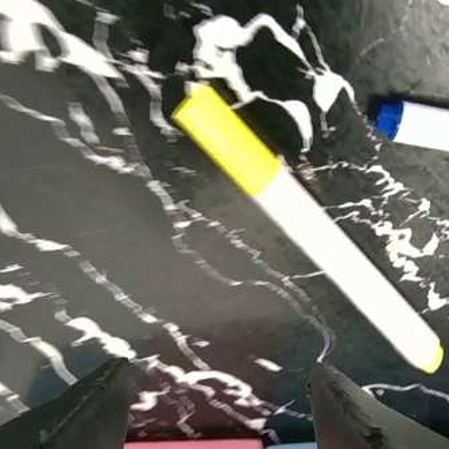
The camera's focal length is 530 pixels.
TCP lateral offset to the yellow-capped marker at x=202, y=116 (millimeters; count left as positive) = 5
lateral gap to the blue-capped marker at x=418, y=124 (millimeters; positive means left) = -50
